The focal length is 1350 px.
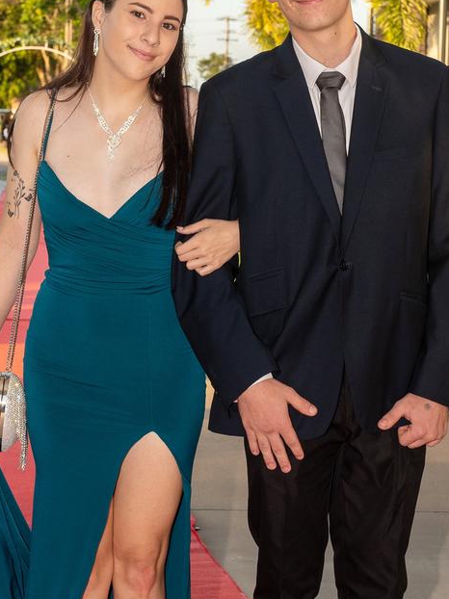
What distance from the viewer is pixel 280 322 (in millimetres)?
2998

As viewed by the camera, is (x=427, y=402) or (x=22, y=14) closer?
(x=427, y=402)

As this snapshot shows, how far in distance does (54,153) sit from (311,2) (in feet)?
2.34

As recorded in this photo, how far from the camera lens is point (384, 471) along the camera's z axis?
3.03 metres

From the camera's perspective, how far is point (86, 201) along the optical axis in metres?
3.20

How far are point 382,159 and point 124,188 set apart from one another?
627 millimetres

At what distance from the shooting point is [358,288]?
2981 millimetres

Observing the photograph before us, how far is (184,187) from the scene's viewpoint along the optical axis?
3192mm

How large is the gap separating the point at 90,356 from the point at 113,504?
0.36 m

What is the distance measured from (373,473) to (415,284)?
17.1 inches

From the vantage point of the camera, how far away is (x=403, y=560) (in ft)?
10.1

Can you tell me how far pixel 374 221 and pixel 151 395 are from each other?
26.2 inches

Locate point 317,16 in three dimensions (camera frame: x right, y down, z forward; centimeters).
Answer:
(20, -62, 301)

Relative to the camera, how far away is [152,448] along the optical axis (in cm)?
315

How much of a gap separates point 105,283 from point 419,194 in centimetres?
76

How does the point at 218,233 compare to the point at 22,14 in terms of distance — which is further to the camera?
the point at 22,14

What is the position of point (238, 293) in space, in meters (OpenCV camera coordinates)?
(0.03, -0.01, 3.02)

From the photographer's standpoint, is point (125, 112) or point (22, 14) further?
point (22, 14)

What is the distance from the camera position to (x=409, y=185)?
2.97 metres

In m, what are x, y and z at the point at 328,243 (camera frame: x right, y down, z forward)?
(0.23, -0.12, 2.96)

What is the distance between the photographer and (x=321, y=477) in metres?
3.05
